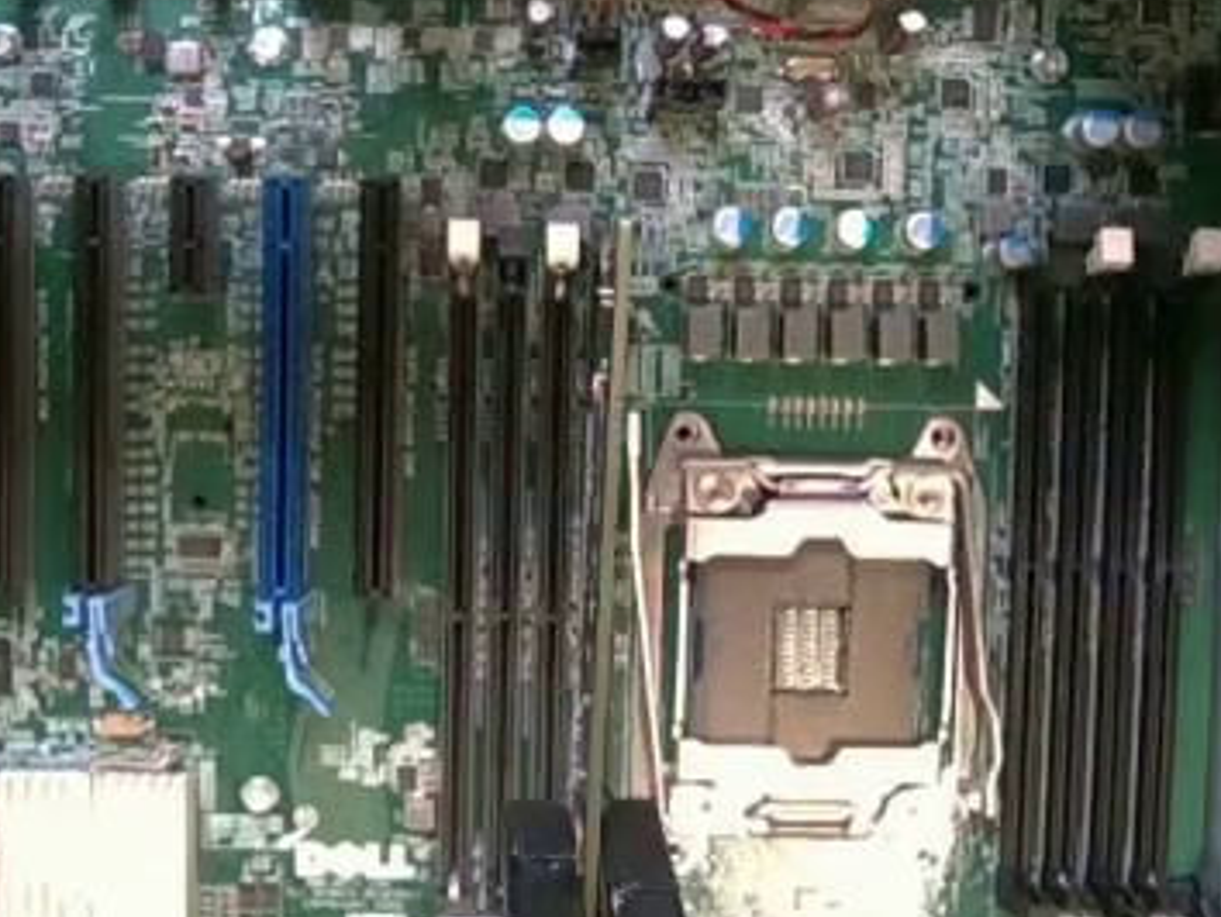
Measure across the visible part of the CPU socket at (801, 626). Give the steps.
Physical size ~ 8.2 cm
Endpoints: (798, 836), (804, 460)
Size in pixels = sqrt((804 - 798)**2 + (836 - 460)**2) = 376 px
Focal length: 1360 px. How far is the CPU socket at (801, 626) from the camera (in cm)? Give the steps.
Depth = focal length * physical size / size in pixels = 1360 * 8.2 / 376 = 29.7 cm
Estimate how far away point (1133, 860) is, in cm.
29.9
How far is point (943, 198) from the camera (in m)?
0.296
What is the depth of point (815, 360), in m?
0.294
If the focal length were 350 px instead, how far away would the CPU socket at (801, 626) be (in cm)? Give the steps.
Depth = focal length * physical size / size in pixels = 350 * 8.2 / 376 = 7.6 cm
